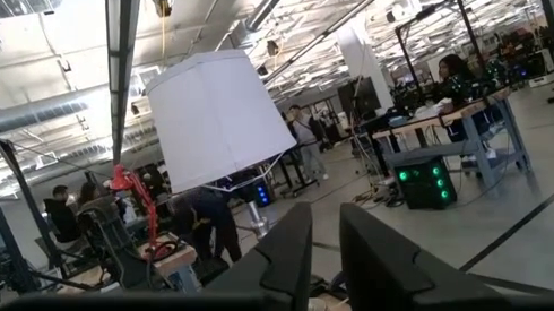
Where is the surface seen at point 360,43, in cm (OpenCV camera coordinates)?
(109.7, -147.5, 479.2)

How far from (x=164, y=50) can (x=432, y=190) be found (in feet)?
10.767

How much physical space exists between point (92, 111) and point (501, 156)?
446.3cm

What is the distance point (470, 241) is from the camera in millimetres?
2574

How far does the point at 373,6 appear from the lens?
15.503 feet

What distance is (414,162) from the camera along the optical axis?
3.490 m

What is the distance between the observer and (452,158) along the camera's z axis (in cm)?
343.4

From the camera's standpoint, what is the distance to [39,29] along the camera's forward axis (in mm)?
3191

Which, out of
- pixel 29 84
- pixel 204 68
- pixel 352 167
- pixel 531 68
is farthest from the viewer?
pixel 352 167

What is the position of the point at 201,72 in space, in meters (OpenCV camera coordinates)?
(-0.123, -0.136, 0.611)

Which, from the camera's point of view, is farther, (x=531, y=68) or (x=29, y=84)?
(x=531, y=68)

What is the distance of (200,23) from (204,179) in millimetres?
3826

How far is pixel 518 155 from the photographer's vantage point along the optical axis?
325.1cm

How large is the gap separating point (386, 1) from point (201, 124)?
15.656ft

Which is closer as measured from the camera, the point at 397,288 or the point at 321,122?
the point at 397,288

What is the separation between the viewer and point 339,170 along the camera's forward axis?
18.621ft

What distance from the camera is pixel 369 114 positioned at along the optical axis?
4.425 m

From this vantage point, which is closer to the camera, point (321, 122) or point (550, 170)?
point (550, 170)

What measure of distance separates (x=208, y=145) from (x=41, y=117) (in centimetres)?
453.1

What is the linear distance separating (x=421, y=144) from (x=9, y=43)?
153.10 inches

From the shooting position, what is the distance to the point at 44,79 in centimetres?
392.4

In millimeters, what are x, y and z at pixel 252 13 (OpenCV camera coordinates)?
(-267, -1585, 4099)

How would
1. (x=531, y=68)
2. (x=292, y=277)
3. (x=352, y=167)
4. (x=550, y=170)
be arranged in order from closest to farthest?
(x=292, y=277), (x=550, y=170), (x=531, y=68), (x=352, y=167)
